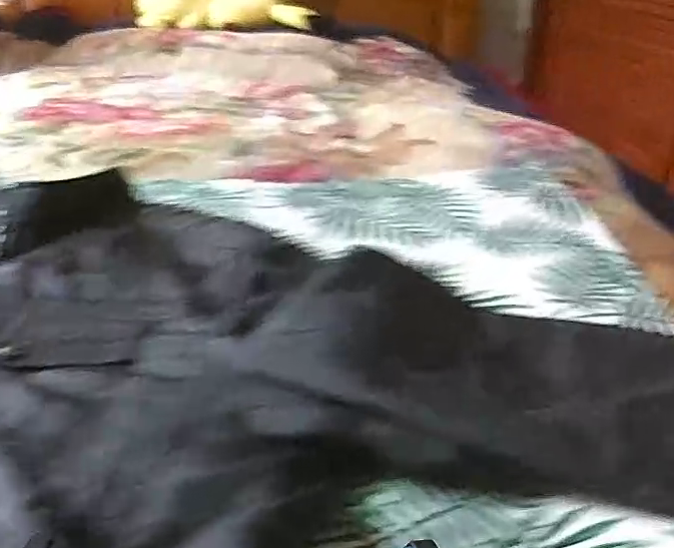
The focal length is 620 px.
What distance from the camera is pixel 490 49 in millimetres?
1844

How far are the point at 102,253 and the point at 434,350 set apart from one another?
0.24 meters

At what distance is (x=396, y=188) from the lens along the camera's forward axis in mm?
622

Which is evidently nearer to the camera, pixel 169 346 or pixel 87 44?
pixel 169 346

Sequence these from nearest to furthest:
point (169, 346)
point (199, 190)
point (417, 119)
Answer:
point (169, 346) < point (199, 190) < point (417, 119)

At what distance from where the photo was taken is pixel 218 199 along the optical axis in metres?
0.57

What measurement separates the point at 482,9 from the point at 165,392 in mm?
1839

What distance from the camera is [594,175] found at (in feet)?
2.10

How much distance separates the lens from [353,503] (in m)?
0.26

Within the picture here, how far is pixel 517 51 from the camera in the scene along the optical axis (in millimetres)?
1848

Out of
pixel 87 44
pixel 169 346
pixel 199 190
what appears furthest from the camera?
pixel 87 44

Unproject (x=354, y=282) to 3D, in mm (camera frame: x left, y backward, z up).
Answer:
(-9, -336, -4)

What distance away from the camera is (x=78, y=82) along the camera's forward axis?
1.13 m

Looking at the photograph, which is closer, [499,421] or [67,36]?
[499,421]

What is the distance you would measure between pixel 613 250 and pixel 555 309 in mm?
112

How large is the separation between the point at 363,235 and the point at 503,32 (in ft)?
5.22

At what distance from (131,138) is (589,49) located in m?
0.95

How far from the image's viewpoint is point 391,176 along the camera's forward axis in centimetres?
66.0

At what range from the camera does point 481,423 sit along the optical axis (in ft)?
0.93

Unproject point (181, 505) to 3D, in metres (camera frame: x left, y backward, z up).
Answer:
(0.060, -0.224, -0.090)

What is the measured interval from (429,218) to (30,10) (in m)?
1.64

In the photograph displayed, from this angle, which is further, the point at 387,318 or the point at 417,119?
the point at 417,119

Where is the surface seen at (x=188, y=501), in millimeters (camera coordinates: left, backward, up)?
(58, -226, -89)
